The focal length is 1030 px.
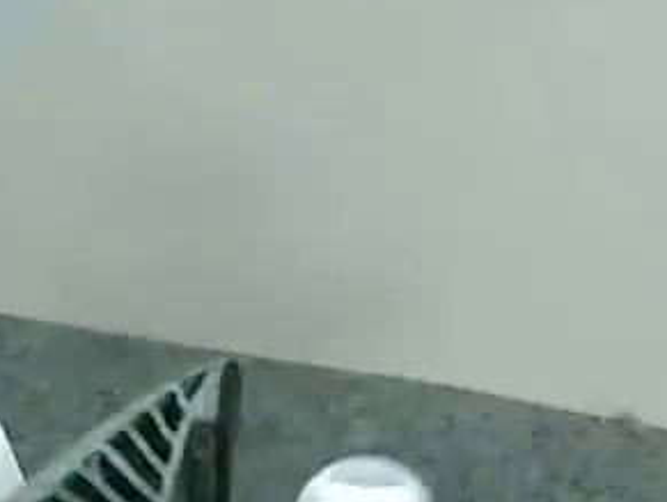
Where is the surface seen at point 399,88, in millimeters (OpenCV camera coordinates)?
(20, -49, 309)

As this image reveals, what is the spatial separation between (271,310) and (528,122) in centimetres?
11.7

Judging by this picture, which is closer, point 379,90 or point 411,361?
point 379,90

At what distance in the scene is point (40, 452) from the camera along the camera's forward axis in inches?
13.25

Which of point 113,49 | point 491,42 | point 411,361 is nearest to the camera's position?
point 491,42

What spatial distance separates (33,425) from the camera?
347mm

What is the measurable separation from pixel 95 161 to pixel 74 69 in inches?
1.32

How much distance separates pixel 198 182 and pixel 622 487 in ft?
0.549

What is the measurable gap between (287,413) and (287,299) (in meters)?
0.039

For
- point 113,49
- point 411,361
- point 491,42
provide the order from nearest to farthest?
point 491,42, point 113,49, point 411,361

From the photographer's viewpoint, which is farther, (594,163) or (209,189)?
(209,189)

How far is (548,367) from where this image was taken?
349 mm

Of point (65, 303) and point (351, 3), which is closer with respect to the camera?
point (351, 3)

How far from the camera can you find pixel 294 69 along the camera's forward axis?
31.5 centimetres

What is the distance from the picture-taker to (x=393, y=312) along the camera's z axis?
0.353 metres

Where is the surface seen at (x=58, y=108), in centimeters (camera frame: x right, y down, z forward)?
(-9.2, -4.8, 34.5)

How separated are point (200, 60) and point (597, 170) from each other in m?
0.126

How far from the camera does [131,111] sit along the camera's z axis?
0.338 m

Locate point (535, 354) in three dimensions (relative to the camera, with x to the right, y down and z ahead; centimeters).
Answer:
(6.7, 3.4, 34.7)

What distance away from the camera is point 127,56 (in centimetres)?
32.8

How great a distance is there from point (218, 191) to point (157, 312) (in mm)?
60

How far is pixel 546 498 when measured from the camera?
0.323 metres

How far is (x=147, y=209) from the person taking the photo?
1.172 ft
